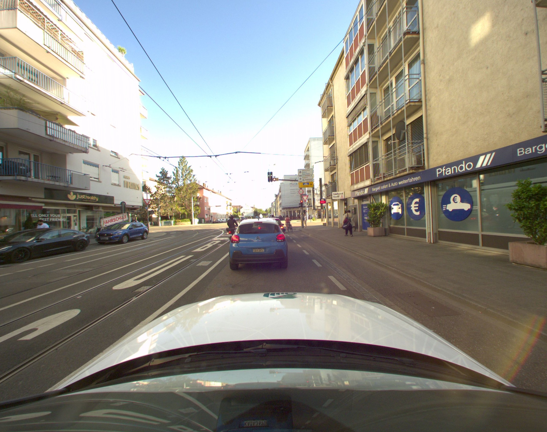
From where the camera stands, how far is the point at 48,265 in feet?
25.8

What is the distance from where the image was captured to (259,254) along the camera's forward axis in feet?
18.5

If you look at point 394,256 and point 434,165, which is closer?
point 394,256

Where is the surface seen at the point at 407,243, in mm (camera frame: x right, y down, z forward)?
(5335, 1154, 8399)

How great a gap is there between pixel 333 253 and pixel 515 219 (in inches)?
190

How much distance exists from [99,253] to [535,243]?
1613cm

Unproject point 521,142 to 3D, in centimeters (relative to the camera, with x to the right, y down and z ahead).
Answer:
(581, -170, 488)

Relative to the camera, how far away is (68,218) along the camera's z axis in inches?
723

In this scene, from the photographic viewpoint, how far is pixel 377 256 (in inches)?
260

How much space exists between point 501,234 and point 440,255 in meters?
1.69

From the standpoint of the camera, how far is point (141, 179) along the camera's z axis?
951 inches

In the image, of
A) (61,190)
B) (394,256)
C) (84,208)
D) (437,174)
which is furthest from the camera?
(84,208)

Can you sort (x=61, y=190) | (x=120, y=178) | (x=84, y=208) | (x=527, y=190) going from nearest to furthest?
(x=527, y=190) → (x=61, y=190) → (x=84, y=208) → (x=120, y=178)

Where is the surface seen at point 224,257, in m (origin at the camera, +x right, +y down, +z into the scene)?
(-2.04, 1.61, 7.91)

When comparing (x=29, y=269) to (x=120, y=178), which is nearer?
(x=29, y=269)

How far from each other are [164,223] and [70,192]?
45080mm

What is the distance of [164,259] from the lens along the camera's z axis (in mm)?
7745

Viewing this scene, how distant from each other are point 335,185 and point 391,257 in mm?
13494

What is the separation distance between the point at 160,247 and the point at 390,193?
13109mm

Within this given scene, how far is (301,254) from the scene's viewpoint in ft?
27.1

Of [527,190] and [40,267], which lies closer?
[527,190]

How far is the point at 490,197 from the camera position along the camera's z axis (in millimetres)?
6089

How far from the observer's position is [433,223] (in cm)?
813
